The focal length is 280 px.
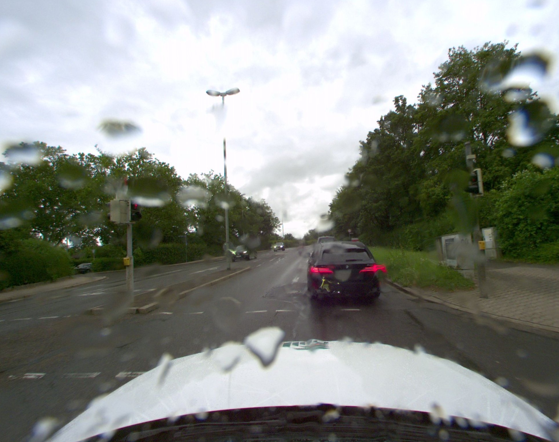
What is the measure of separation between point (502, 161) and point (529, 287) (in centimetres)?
1415

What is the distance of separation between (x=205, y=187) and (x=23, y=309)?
1360 inches

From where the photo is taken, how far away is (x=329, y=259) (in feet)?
20.3

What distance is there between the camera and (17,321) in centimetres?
690

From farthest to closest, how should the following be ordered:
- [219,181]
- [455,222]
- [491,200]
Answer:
[219,181], [455,222], [491,200]

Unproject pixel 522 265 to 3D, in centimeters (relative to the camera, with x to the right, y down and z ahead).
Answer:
(871, 158, 924)

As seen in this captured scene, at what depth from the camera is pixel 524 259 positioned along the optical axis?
34.2ft

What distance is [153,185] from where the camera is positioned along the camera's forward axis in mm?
31481

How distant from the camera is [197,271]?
58.5 ft

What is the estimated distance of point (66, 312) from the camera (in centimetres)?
742

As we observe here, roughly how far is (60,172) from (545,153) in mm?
46073

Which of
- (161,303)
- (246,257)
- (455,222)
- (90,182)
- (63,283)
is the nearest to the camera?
(161,303)

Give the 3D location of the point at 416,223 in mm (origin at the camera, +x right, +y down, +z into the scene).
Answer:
(11671, 231, 22921)

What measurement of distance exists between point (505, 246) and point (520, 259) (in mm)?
761

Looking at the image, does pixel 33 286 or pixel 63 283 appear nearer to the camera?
pixel 33 286

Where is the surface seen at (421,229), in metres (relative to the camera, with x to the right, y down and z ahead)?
(10.37, 0.60, 19.58)

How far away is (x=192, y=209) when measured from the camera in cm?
4538

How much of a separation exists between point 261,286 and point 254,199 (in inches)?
2060

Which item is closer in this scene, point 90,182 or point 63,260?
point 63,260

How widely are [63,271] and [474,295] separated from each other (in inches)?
867

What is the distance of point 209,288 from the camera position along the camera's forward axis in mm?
9934

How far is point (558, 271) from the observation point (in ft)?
25.1
